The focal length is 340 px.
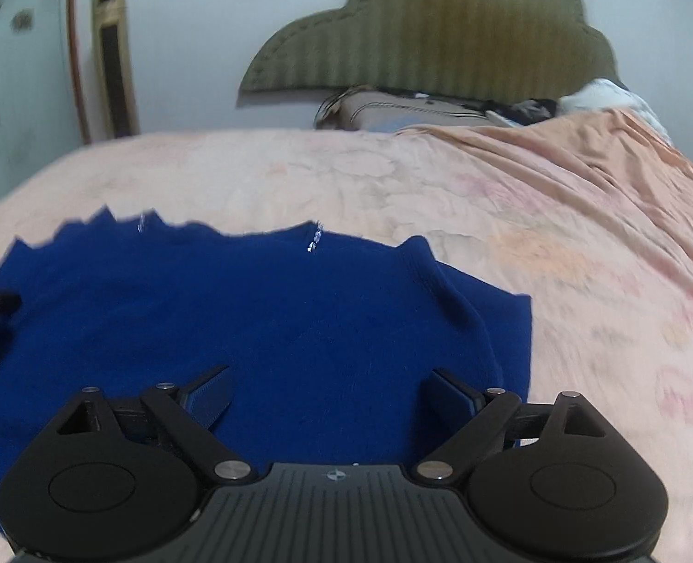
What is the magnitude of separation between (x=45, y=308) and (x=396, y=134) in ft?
1.81

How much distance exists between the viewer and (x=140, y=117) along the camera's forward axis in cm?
112.1

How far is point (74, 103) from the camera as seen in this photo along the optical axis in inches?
37.95

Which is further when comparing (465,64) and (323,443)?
(465,64)

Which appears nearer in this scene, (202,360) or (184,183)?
(202,360)

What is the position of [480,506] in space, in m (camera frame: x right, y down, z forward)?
(0.023, 0.037, 0.045)

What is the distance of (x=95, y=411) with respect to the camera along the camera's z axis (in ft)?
0.23

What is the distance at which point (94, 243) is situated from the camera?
0.26 m

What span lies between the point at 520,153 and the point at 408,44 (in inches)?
37.26

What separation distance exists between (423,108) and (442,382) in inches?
41.36

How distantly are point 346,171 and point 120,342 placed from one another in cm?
31.2

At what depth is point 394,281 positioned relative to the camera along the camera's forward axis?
0.23 meters

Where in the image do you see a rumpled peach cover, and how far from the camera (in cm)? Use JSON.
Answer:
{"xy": [593, 164], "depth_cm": 43.6}

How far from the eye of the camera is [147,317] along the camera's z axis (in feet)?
0.63

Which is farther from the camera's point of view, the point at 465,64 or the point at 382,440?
the point at 465,64

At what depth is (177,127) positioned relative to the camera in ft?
3.90

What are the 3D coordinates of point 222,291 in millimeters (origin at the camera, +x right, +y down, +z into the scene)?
(-82, 6, 219)

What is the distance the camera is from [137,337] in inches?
7.07
